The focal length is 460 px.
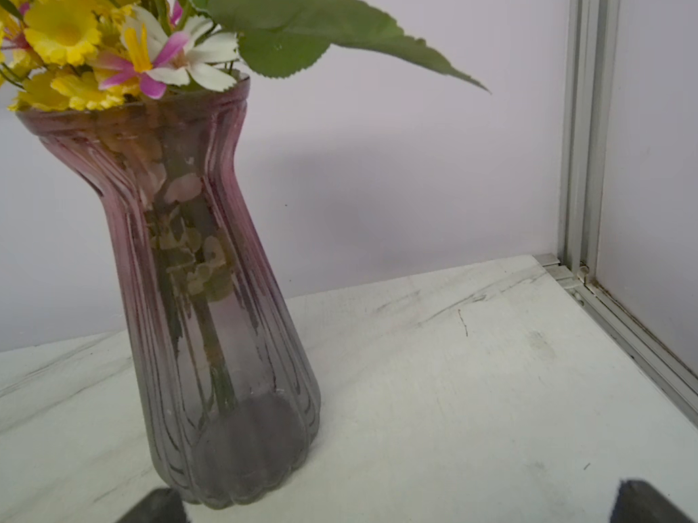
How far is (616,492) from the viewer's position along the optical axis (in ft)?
0.805

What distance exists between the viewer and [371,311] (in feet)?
1.445

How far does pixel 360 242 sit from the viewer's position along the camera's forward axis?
48.4cm

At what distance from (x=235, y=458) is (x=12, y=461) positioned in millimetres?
188

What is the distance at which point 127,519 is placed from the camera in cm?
8.7

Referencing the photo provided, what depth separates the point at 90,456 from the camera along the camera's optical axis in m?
0.338

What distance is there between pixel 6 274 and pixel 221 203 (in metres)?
0.357

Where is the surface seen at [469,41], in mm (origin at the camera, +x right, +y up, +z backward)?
(116, 195, -418)

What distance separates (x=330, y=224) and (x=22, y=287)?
0.985ft

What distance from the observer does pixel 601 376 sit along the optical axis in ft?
1.049

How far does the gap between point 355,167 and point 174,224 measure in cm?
26.0

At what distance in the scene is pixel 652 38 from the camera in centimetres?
34.6

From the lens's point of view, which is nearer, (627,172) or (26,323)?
(627,172)

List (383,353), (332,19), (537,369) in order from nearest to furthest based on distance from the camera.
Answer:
1. (332,19)
2. (537,369)
3. (383,353)

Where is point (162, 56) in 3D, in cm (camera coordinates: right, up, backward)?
(-6.7, 7.0, -17.4)

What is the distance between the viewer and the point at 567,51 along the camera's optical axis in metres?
0.427

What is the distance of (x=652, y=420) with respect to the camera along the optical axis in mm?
280

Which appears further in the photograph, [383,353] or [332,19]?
[383,353]

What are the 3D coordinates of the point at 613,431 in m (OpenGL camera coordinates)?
(0.170, -0.102, -0.278)

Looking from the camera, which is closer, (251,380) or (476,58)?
(251,380)

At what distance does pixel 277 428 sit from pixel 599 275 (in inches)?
14.70

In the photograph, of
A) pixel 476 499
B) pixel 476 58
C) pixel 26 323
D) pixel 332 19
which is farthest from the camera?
pixel 26 323

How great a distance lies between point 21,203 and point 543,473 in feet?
1.582
